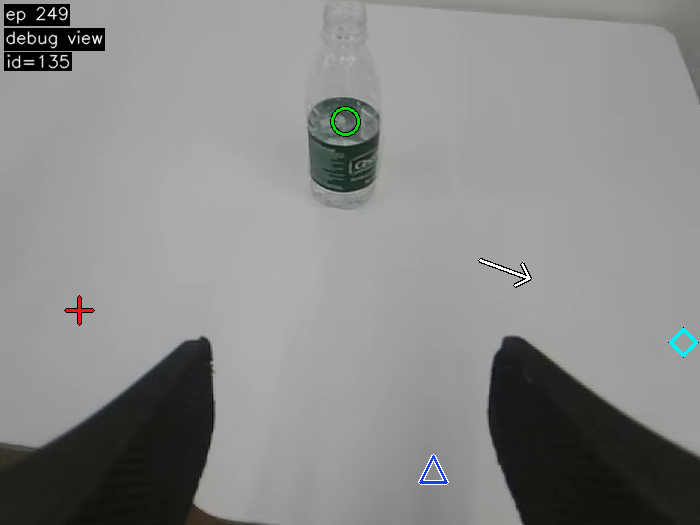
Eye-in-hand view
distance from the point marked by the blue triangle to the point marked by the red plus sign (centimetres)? Around 28.0 cm.
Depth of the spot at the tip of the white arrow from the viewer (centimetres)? Close to 42.2 cm.
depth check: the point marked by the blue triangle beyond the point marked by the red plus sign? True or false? false
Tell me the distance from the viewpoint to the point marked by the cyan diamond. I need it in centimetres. It's about 38.7 cm away.
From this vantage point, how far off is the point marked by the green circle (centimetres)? It's 39.7 cm away.
